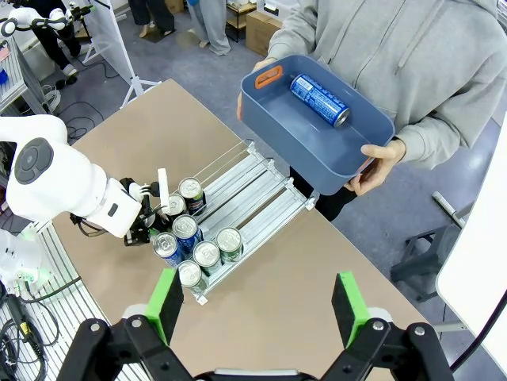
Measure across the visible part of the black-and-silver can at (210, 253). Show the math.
Real size ≈ 5.0 cm
Edges: (198, 264), (218, 248)
Size in the image = √((218 − 198)² + (264 − 248)²) = 26 px
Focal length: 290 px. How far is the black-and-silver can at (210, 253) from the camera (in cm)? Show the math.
Depth = focal length × real size / size in the image = 290 × 5.0 / 26 = 55.8 cm
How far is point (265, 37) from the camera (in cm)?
203.6
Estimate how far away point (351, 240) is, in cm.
164.9
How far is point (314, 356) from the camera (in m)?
0.590
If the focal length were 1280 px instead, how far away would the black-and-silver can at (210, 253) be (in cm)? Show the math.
Depth = focal length × real size / size in the image = 1280 × 5.0 / 26 = 246.2 cm
